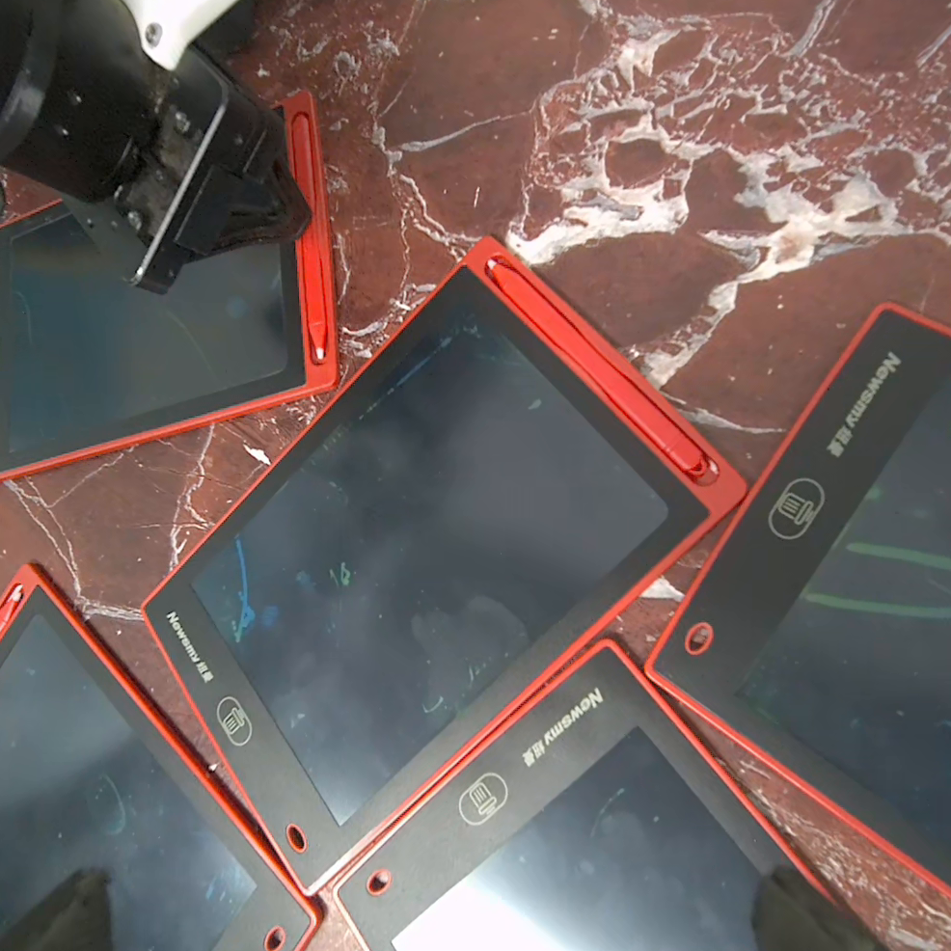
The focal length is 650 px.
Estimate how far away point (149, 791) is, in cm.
29.0
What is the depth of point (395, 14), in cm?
31.0
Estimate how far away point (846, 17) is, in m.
0.242
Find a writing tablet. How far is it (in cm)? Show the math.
Location: (498, 482)
Opposite edges: (218, 750), (622, 359)
Span in the image = sqrt((622 - 218)^2 + (750 - 359)^2) = 562 px
Physical span: about 22.4 cm
Distance = focal length * physical span / span in the image = 650 * 22.4 / 562 = 25.9 cm
